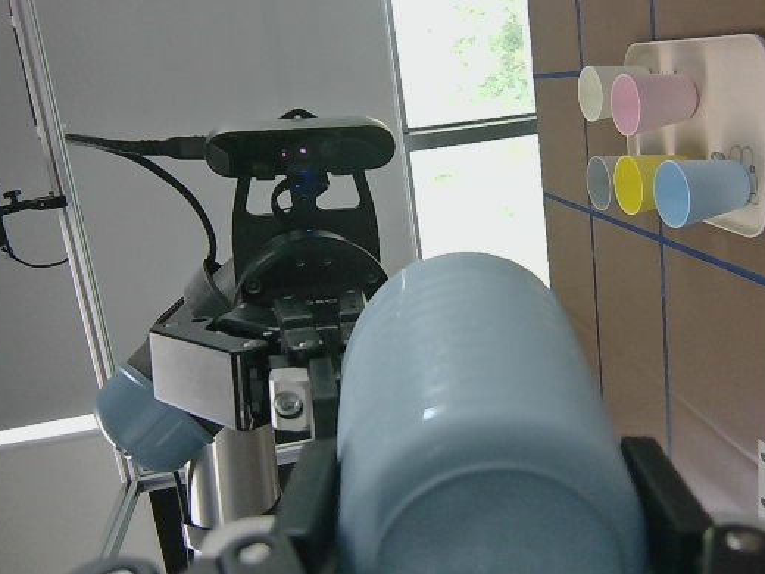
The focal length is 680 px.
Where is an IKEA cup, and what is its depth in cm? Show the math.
Position in the image: (633, 178)
Edges: (647, 155), (647, 211)
Size in the image = 211 - 155 = 56 px
Actual size ≈ 7.0 cm
Distance from the camera = focal length × actual size / size in the image = 680 × 7.0 / 56 = 85.0 cm
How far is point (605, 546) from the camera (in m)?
0.111
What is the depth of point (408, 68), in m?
2.669
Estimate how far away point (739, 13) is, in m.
0.734
